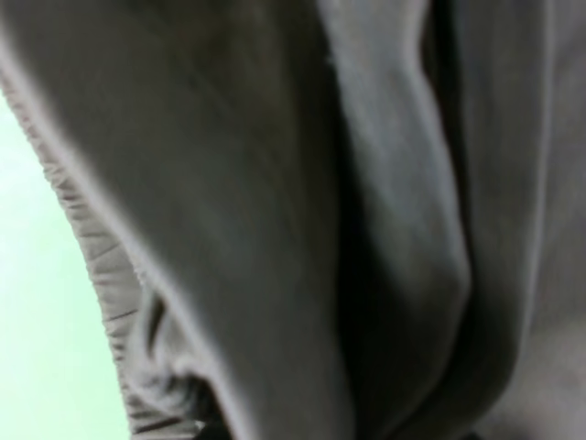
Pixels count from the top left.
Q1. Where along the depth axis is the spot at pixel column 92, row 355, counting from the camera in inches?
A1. 9.8 inches

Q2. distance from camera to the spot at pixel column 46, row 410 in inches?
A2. 10.2 inches

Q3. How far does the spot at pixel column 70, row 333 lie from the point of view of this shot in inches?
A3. 9.7 inches

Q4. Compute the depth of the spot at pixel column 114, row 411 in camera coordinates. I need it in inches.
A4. 10.2 inches

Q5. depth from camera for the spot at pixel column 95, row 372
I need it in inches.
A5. 9.9 inches

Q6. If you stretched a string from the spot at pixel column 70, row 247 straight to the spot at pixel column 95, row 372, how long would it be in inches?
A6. 2.4 inches

